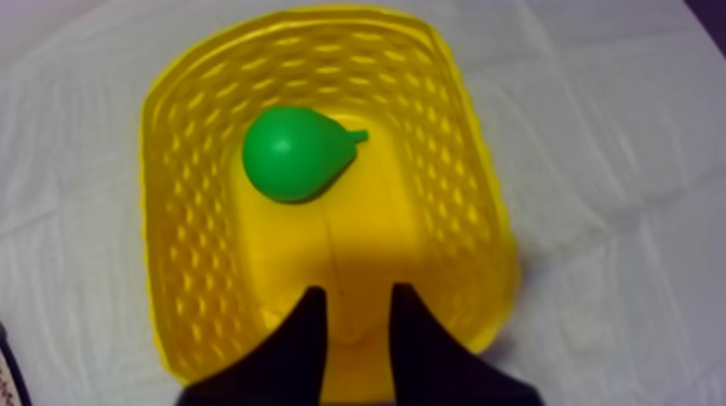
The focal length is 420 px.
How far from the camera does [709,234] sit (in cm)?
31.3

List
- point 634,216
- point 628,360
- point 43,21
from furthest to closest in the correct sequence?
1. point 43,21
2. point 634,216
3. point 628,360

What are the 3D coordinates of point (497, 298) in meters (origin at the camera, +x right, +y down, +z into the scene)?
(0.058, 0.044, 0.188)

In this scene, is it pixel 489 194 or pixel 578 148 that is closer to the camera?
pixel 489 194

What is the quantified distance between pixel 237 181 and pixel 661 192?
36.6 centimetres

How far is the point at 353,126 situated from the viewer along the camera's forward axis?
31.6 cm

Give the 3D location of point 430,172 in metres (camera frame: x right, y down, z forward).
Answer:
(0.037, -0.022, 0.278)

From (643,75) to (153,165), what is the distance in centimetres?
44.8

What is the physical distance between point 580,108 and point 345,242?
24.2 cm

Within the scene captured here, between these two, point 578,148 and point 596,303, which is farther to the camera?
point 578,148

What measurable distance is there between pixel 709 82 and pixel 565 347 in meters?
0.376

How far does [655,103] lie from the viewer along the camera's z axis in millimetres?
352

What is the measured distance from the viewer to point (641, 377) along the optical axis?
27.2cm

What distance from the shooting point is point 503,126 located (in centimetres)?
33.0

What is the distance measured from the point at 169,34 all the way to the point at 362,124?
0.217 metres

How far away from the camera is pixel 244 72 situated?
10.09 inches

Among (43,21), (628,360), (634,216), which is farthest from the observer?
(43,21)

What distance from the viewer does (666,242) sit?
30.8cm

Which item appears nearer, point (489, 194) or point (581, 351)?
point (489, 194)

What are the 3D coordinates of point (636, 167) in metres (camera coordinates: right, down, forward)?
(0.238, -0.034, 0.328)

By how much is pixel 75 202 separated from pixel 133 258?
0.084 metres

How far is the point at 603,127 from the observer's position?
1.107 ft

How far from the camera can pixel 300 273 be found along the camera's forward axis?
0.282m
